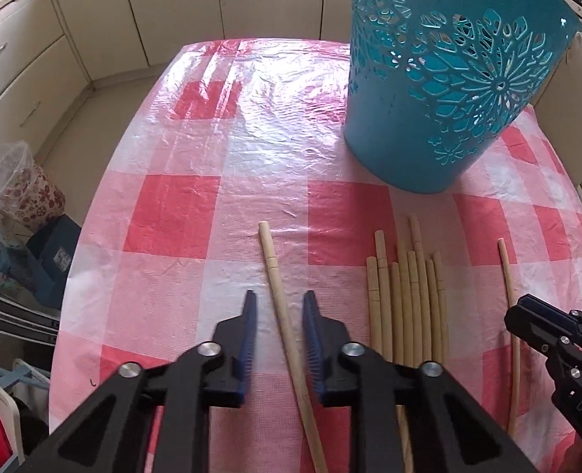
Can you tell how far the spot at pixel <98, 113> is from the camera?
83.2 centimeters
Which one is more distant from the lens: the spot at pixel <266, 362> or the spot at pixel <260, 233>?
the spot at pixel <260, 233>
Now determine: the spot at pixel <77, 236> or the spot at pixel <491, 263>, which is farther from the camera?
the spot at pixel <77, 236>
Which one is more distant from the lens: the spot at pixel <429, 66> or the spot at pixel <217, 189>?
the spot at pixel <217, 189>
What's the as-the-crow-flies distance from the spot at pixel <429, 66> to the spot at pixel <491, 263>?
13.4 centimeters
In the actual world, the spot at pixel <77, 236> is how far from the spot at pixel <217, 189>?
71.5 centimeters
How far are the spot at pixel <260, 233> and the spot at pixel <266, 362> from each other?
6.9 centimeters
